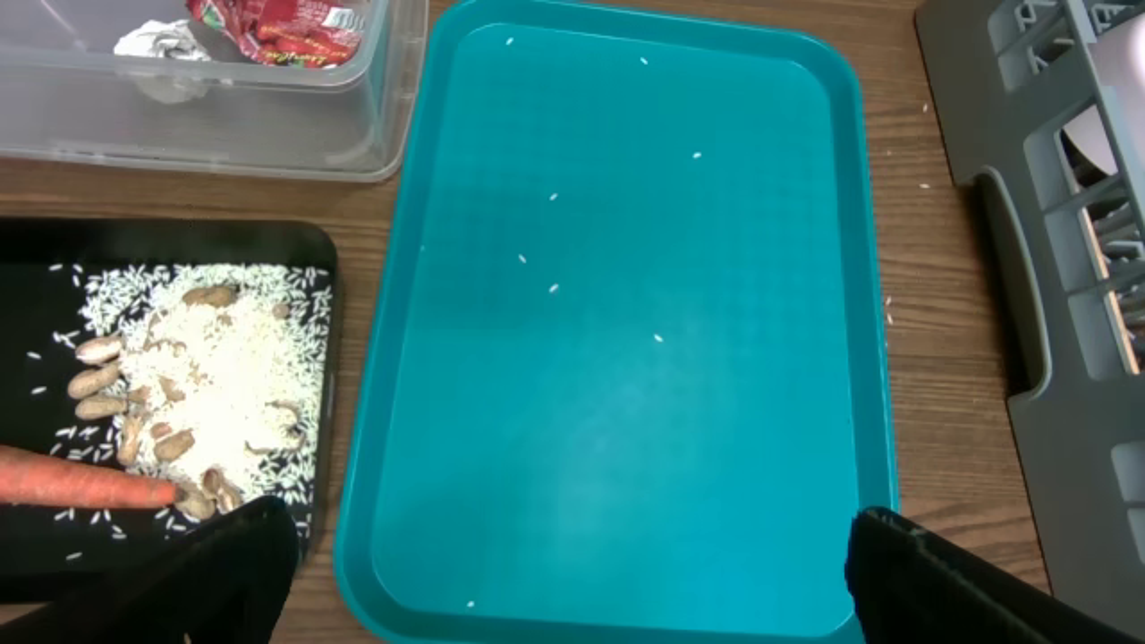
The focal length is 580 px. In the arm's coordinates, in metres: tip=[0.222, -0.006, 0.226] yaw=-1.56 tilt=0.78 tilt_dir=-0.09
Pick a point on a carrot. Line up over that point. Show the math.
Carrot: pixel (42, 480)
Where the gripper would land: (527, 520)
Gap right in the image ~ -0.236 m
Gap up in the image ~ 0.015 m
Image right, in the arm's axes = (cos(yaw), sin(yaw)) = (cos(-1.56), sin(-1.56)) = (0.011, -1.000)
Image up, in the arm's axes = (-sin(yaw), cos(yaw)) = (1.000, 0.011)
Move = gap right * image right + gap up * image up = -0.236 * (0.011, -1.000) + 0.015 * (1.000, 0.011) = (0.012, 0.236) m
New position = tip + move = (0.222, -0.006) + (0.012, 0.236) = (0.234, 0.230) m
Length of the move = sqrt(0.012**2 + 0.236**2) = 0.236 m
Lined up before moving (within 0.02 m)? 0.236 >= 0.02, so no
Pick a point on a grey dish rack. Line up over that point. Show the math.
Grey dish rack: pixel (1011, 70)
Where the gripper would land: (527, 520)
Gap right in the image ~ 0.301 m
Gap up in the image ~ 0.280 m
Image right, in the arm's axes = (cos(yaw), sin(yaw)) = (cos(-1.56), sin(-1.56)) = (0.011, -1.000)
Image up, in the arm's axes = (-sin(yaw), cos(yaw)) = (1.000, 0.011)
Move = gap right * image right + gap up * image up = 0.301 * (0.011, -1.000) + 0.280 * (1.000, 0.011) = (0.283, -0.298) m
New position = tip + move = (0.222, -0.006) + (0.283, -0.298) = (0.505, -0.304) m
Length of the move = sqrt(0.283**2 + (-0.298)**2) = 0.411 m
Lined up before moving (within 0.02 m)? 0.411 >= 0.02, so no
